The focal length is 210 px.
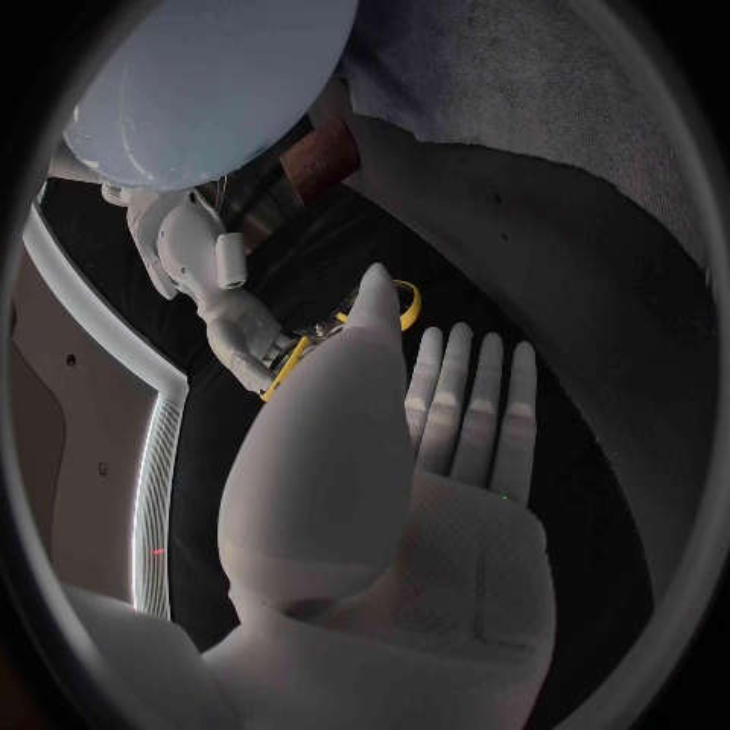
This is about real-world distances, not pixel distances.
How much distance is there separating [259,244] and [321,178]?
3.257 feet

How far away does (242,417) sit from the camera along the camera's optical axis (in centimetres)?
74.1

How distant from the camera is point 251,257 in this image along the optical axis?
1.039 meters

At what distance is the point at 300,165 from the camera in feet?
0.820

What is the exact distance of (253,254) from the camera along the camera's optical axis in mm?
1035

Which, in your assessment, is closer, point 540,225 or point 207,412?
point 540,225

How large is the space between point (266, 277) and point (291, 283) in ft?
0.948

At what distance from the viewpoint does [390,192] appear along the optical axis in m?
0.245

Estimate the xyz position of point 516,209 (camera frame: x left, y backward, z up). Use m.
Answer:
(-0.087, -0.089, 0.073)

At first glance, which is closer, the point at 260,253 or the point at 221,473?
the point at 221,473

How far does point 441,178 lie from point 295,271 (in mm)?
1018

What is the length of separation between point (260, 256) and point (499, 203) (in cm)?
126.8

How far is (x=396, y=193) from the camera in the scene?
0.755 feet

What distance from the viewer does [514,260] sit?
4.35 inches

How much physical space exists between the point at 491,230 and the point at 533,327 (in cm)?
6.2

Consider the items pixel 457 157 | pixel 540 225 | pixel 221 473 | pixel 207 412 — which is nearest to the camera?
pixel 540 225

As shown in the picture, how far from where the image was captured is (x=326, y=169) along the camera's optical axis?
0.262m

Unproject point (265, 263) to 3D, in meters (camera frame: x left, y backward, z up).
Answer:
(0.610, -1.091, 0.485)

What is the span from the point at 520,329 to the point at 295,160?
342mm

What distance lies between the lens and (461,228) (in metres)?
0.150

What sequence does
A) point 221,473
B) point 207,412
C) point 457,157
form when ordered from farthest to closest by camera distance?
1. point 207,412
2. point 221,473
3. point 457,157

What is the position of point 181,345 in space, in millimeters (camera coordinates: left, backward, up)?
(1305, -1104, 110)

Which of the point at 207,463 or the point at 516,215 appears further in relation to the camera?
the point at 207,463
